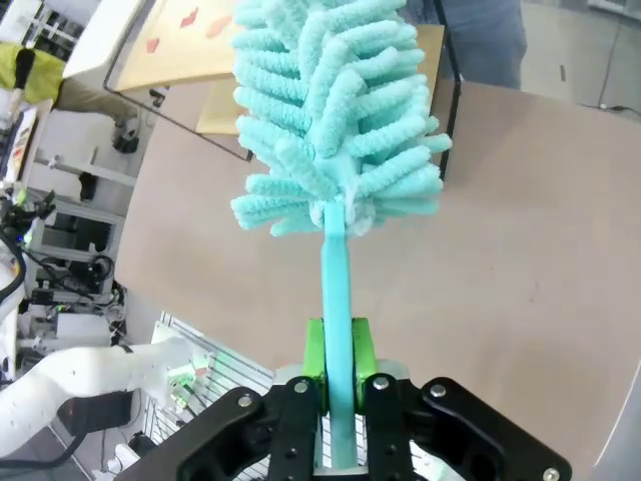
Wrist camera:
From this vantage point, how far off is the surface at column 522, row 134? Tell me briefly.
The range from the camera to the surface at column 522, row 134 is 50.1 cm.
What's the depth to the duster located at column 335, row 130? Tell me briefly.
The z-distance from the camera to the duster located at column 335, row 130 is 12.0 cm.
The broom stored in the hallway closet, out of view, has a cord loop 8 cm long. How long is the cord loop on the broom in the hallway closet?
The cord loop is 8 cm long.
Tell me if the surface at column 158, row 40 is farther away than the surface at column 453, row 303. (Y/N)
N
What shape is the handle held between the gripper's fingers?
It is a long, narrow, straight bar.
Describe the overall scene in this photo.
A black gripper with green fingertips holds a fluffy item by its handle above a plain tabletop. A white robot arm is at the lower left, and a cluttered workspace with cables and equipment fills the left background. Parts of people can be seen near the top of the view.
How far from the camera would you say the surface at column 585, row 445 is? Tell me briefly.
The surface at column 585, row 445 has a depth from the camera of 39.5 cm.
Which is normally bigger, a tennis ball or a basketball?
A basketball.
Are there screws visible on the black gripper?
Yes, there are.
